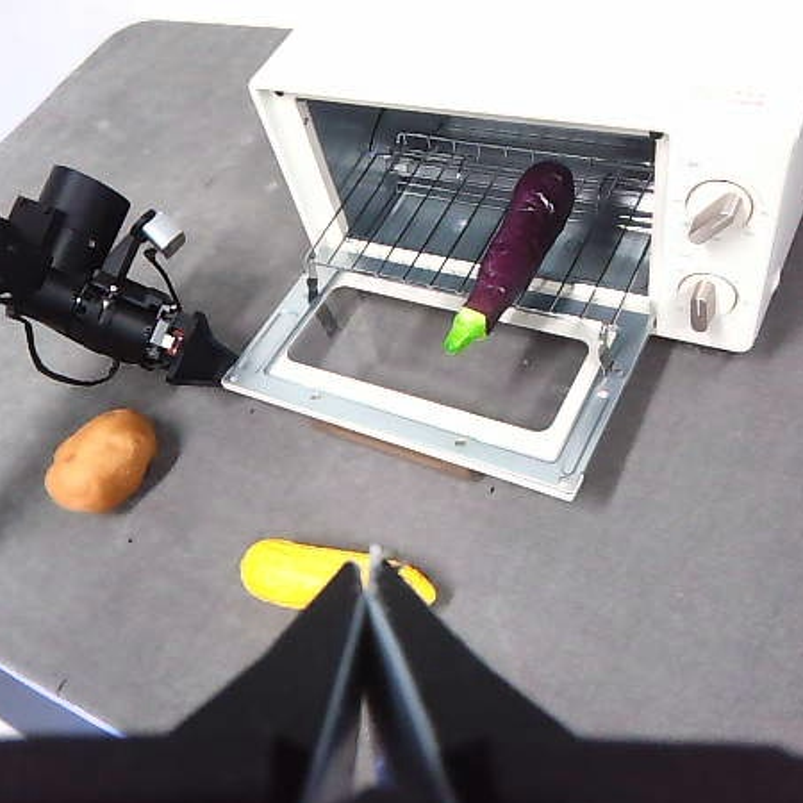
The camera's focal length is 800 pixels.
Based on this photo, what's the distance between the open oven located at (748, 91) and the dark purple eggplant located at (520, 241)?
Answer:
~159 mm
